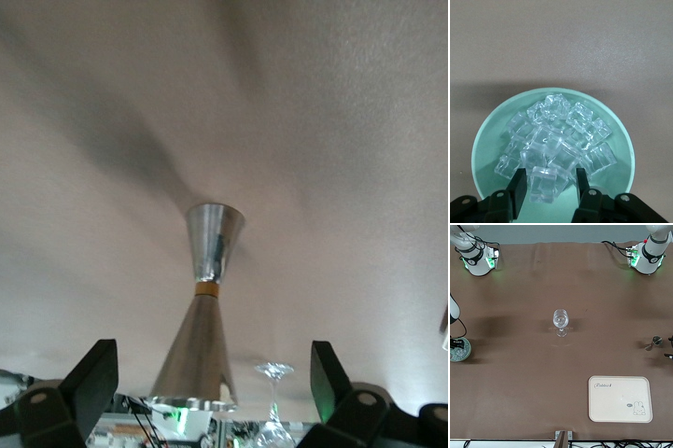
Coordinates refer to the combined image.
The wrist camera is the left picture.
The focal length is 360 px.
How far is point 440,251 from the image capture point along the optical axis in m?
0.255

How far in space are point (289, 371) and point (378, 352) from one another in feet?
0.621

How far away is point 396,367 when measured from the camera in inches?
22.43

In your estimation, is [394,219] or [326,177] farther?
[394,219]

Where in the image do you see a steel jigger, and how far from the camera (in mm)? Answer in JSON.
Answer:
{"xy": [203, 318], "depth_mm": 197}

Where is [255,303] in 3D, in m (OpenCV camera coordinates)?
(0.032, 0.082, 0.370)

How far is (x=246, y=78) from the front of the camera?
151mm

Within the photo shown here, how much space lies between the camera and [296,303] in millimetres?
362

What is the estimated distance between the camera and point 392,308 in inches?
13.99

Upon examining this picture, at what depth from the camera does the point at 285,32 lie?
0.436ft

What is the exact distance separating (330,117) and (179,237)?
0.144 meters

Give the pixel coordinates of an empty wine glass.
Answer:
(273, 402)

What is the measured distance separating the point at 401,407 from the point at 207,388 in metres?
1.049

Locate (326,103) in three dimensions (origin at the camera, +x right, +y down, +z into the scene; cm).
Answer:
(4.5, -5.3, 15.8)

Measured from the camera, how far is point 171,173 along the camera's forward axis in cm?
20.7

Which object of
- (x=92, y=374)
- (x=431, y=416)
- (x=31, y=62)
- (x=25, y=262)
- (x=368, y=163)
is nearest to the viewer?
(x=431, y=416)

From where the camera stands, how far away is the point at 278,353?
541mm

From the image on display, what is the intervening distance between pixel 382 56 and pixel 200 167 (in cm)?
10.3

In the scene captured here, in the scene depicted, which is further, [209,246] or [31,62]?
[209,246]
